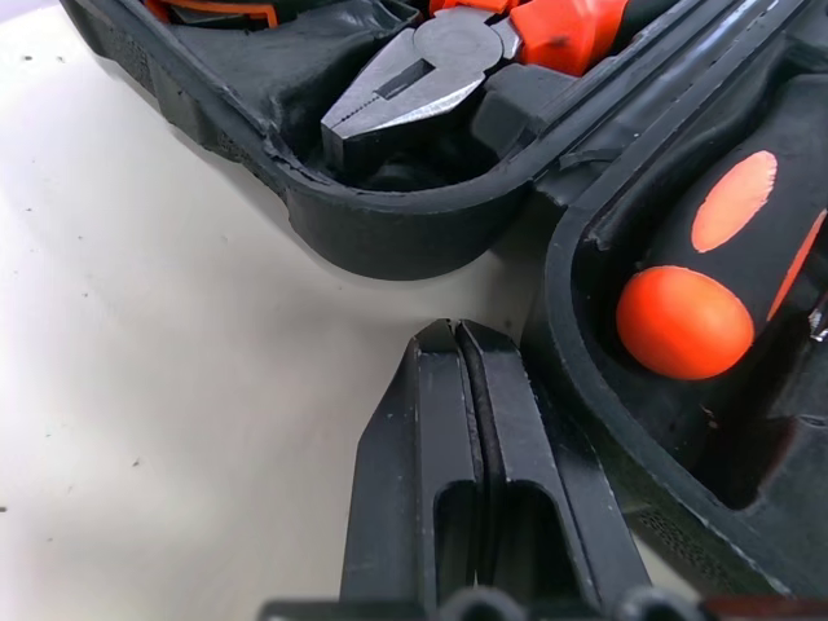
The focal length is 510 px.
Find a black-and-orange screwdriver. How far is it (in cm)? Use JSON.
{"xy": [726, 259], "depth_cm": 8.6}
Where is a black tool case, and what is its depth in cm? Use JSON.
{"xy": [582, 152], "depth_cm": 9.0}
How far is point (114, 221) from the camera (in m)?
0.110
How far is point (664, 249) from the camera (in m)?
0.090
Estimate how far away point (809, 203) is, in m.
0.091
